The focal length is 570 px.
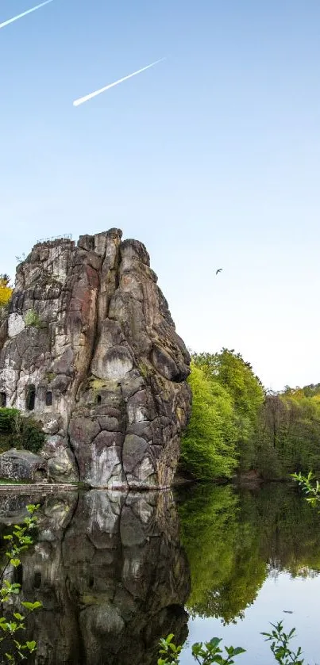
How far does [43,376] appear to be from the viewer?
51.8 meters

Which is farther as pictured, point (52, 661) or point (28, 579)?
point (28, 579)

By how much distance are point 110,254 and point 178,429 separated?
734 inches

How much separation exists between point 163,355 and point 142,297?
6475 mm

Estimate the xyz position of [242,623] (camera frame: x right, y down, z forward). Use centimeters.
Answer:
(193, 681, 1335)

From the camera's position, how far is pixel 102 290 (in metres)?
55.8

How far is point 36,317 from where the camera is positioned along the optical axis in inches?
2146

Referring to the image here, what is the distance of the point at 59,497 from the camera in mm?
37438

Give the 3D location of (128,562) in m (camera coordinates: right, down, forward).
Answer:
(-0.98, 7.13, 17.70)

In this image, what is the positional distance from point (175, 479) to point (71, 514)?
124 ft

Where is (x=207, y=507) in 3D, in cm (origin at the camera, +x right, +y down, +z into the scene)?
(320, 1179, 3841)

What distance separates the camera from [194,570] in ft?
58.5

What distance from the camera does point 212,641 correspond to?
4.37 metres

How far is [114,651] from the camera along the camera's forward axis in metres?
10.6

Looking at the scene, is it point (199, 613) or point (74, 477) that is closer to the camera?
point (199, 613)

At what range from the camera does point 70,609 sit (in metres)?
12.6

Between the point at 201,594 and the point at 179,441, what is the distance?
38115mm

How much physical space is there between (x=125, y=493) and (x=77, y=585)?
29.8 meters

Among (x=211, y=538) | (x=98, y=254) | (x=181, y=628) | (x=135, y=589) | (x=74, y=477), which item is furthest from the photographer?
(x=98, y=254)

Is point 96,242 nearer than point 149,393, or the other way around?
point 149,393

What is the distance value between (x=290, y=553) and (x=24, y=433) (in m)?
31.1

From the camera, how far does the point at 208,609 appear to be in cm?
1387

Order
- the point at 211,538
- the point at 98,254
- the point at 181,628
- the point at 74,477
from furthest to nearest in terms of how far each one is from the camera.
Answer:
the point at 98,254 → the point at 74,477 → the point at 211,538 → the point at 181,628
